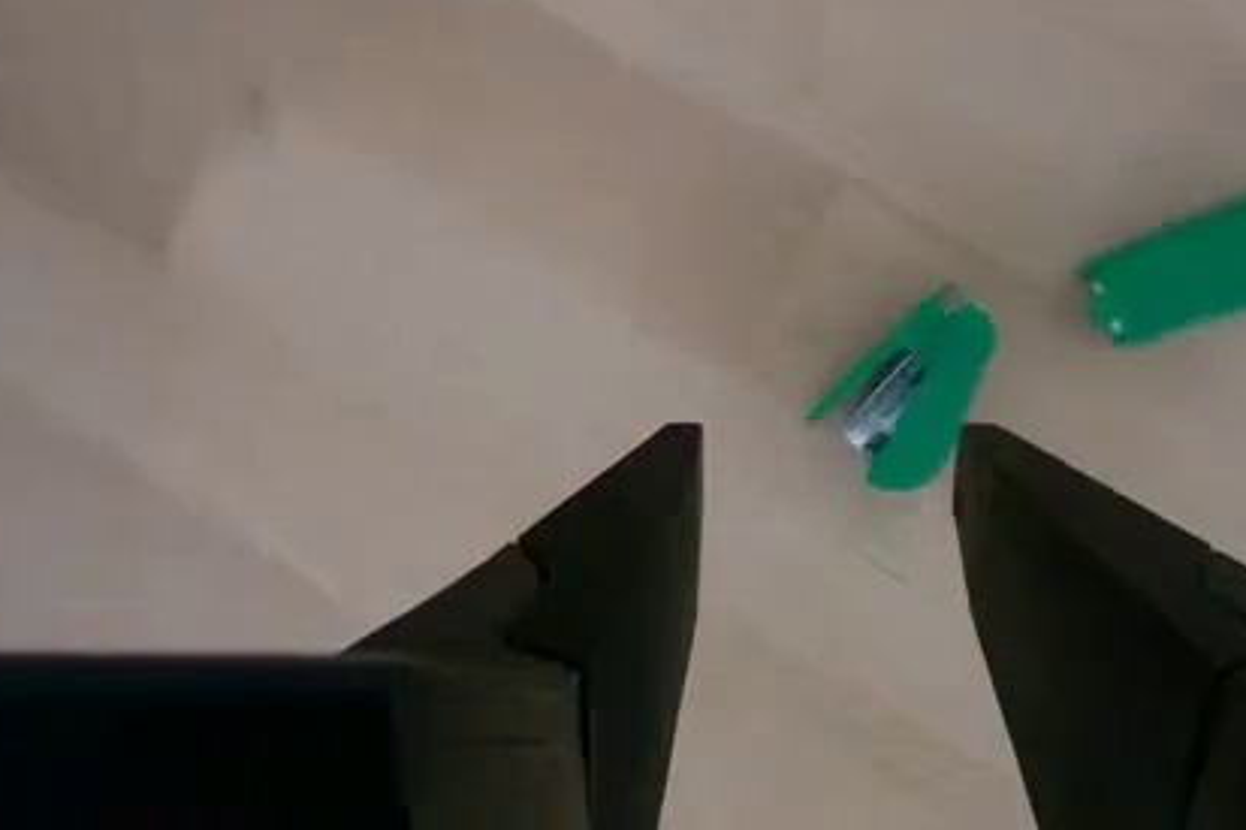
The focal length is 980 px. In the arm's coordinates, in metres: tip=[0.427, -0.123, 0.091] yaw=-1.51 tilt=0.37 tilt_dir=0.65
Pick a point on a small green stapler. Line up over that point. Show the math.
Small green stapler: pixel (909, 384)
Where the gripper would land: (881, 374)
Gap right in the picture ~ 0.005 m
Gap up in the picture ~ -0.002 m
Picture right, in the arm's axes = (cos(yaw), sin(yaw)) = (cos(-1.51), sin(-1.51)) = (0.061, -0.998)
Picture up, in the arm's axes = (-sin(yaw), cos(yaw)) = (0.998, 0.061)
Move = gap right * picture right + gap up * picture up = 0.005 * (0.061, -0.998) + (-0.002) * (0.998, 0.061) = (-0.002, -0.005) m
Goal = tip + move = (0.427, -0.123) + (-0.002, -0.005) = (0.425, -0.128) m
Length of the move = sqrt((-0.002)**2 + (-0.005)**2) = 0.005 m
Already lined up (within 0.02 m)? 0.005 < 0.02, so yes
